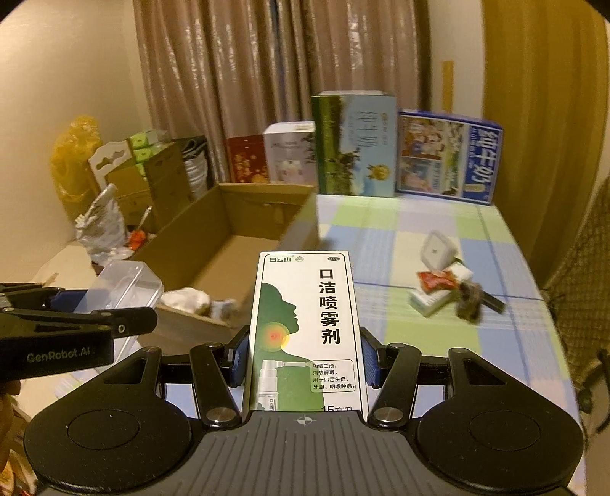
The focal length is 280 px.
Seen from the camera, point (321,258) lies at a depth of 15.8 centimetres.
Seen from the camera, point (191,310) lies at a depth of 41.2 centimetres.
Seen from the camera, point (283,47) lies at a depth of 123.7 centimetres.
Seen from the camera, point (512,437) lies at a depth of 4.0 centimetres.
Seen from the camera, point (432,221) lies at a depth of 63.3 centimetres.
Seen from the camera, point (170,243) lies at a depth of 45.5 centimetres.
